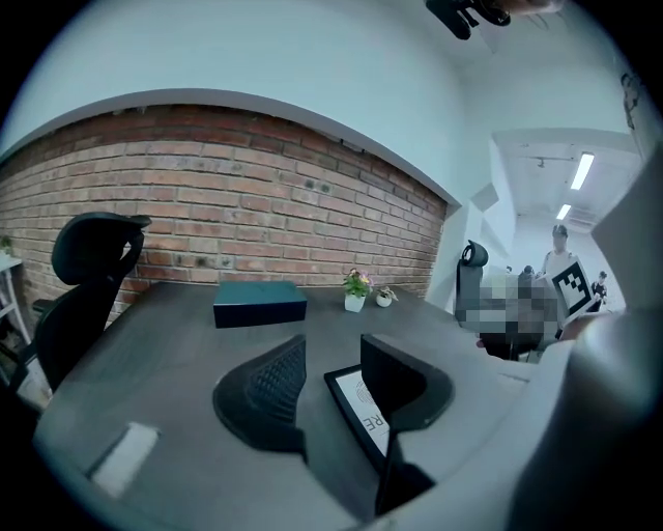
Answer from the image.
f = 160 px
Along the optical axis, the spot at <403, 170> is offset behind the spot at <270, 162> by 0.22 meters.
The depth of the spot at <391, 173> is 0.75 meters.
The range from the camera to the spot at <395, 244> is 0.88 meters.
